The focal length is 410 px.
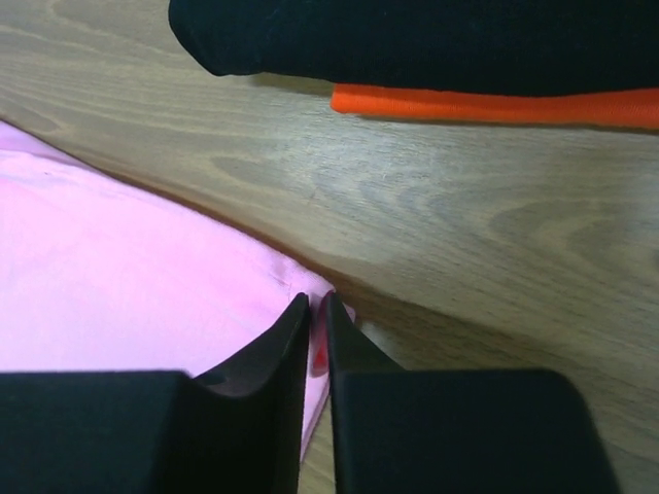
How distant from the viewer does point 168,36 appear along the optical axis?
8.14 inches

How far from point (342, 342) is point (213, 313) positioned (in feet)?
0.376

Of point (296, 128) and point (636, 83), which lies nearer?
point (636, 83)

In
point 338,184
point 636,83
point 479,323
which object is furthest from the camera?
point 338,184

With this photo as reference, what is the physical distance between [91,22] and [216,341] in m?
0.204

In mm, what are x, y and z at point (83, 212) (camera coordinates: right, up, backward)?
(-152, 23, -247)

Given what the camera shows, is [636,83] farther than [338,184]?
No

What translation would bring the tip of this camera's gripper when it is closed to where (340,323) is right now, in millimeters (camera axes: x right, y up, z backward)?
(8, -2, 34)

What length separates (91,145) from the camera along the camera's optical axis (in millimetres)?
247

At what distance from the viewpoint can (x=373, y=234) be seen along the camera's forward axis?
0.158 meters

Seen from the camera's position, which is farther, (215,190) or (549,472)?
(215,190)

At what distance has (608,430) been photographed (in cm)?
3.1

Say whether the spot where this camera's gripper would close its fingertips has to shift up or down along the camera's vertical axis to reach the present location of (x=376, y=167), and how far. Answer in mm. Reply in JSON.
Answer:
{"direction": "up", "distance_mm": 51}

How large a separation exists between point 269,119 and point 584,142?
12.1 cm

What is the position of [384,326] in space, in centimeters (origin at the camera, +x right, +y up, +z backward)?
(2.1, -3.0, -15.9)

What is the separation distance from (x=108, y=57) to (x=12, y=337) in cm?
23.3

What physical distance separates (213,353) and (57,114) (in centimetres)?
25.8

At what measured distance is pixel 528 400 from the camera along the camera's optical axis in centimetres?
3.2

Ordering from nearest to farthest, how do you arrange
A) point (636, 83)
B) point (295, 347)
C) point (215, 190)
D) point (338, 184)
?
1. point (636, 83)
2. point (295, 347)
3. point (338, 184)
4. point (215, 190)

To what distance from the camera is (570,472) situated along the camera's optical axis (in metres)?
0.029

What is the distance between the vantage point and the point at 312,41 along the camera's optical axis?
117mm

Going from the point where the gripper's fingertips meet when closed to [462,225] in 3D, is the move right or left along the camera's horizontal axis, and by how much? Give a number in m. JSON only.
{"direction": "right", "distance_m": 0.051}

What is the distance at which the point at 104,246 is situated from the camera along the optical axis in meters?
0.240

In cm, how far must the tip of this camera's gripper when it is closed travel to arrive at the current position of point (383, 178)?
5.3

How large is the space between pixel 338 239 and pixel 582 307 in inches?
3.47

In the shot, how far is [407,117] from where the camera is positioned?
14.7 centimetres

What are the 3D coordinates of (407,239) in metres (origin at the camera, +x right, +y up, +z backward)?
(0.028, 0.004, -0.151)
